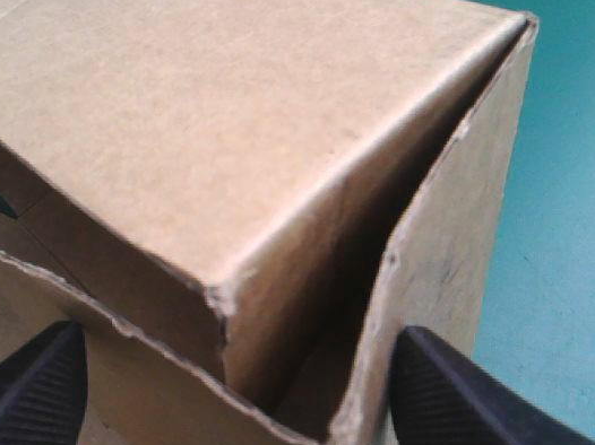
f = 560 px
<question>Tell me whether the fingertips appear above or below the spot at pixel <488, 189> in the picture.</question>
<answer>below</answer>
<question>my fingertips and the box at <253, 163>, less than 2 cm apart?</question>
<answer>no</answer>
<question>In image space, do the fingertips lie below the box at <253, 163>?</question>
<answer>yes</answer>
